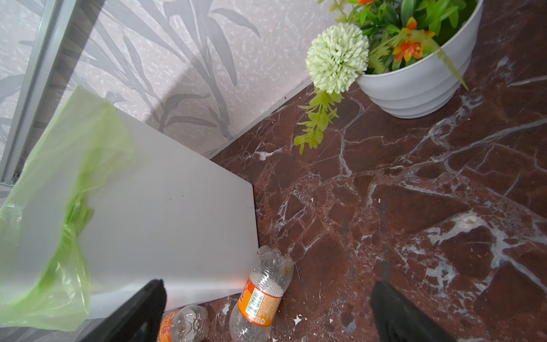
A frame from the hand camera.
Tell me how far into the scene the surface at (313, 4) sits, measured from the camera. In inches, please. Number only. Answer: 15.2
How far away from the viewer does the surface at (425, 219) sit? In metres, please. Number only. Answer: 0.252
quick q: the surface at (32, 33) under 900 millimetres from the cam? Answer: Yes
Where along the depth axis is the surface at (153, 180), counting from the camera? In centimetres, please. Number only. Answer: 25.6
